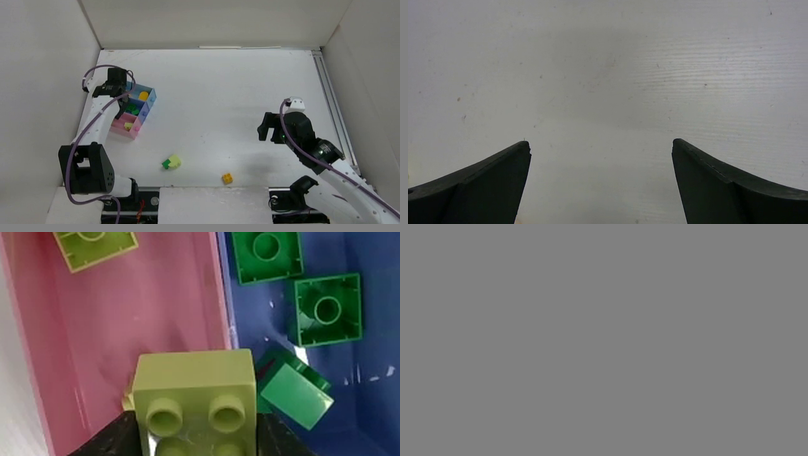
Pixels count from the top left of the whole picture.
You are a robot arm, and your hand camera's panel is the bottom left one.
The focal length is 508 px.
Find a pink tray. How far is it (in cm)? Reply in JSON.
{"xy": [150, 298], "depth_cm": 24.6}
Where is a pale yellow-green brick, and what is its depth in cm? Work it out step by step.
Location: (194, 415)
Edges: (137, 420), (255, 414)
Span in the image = √((255 − 137)² + (420 − 414)²) = 118 px
Physical span ≈ 3.2 cm
Depth = focal length × physical span / span in the image = 508 × 3.2 / 118 = 13.8 cm
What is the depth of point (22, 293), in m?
0.181
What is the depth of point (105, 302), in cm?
24.4
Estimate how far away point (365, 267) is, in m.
0.230
